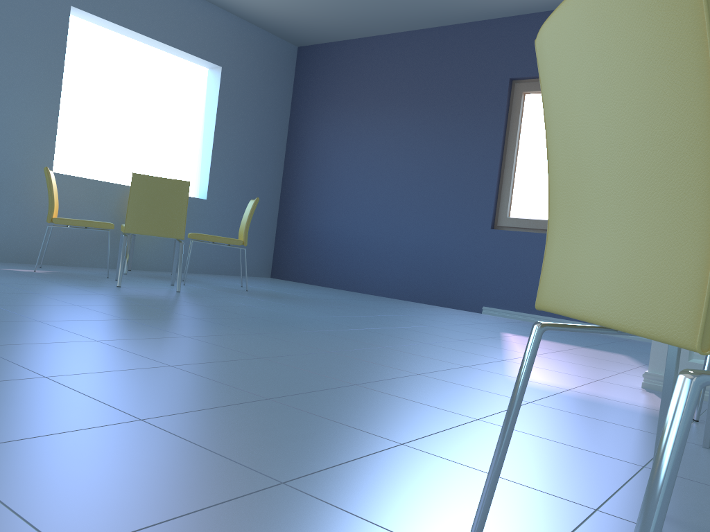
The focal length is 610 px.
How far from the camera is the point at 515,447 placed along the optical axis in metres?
1.34

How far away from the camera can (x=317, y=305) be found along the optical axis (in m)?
4.12

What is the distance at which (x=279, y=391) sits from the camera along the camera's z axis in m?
1.58

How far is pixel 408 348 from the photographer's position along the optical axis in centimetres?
262

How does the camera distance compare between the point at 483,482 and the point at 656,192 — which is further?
the point at 483,482

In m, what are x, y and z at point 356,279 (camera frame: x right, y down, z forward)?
(0.02, 0.13, 5.95)

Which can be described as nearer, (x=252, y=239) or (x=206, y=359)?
(x=206, y=359)

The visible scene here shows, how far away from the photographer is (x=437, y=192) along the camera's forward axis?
215 inches

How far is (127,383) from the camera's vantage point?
4.86 ft

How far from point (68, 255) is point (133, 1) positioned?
215cm

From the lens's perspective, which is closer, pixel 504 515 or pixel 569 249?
pixel 569 249

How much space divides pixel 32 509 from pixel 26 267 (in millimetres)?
4039

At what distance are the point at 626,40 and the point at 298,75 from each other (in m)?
6.31

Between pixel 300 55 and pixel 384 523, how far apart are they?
6.29 metres

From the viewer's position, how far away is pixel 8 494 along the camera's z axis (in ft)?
2.71

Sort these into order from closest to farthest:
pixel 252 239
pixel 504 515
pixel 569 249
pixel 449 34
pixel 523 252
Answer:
pixel 569 249, pixel 504 515, pixel 523 252, pixel 449 34, pixel 252 239

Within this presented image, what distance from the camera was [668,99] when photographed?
1.80 ft

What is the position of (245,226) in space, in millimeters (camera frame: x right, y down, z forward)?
(-806, -289, 4537)

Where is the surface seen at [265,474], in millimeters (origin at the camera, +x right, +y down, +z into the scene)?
(-146, 342, 1006)

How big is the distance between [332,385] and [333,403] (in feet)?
0.67

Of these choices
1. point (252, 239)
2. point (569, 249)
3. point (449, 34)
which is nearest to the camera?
point (569, 249)

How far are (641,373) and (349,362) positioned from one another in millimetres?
1426

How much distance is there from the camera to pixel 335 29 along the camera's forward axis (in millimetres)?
5939
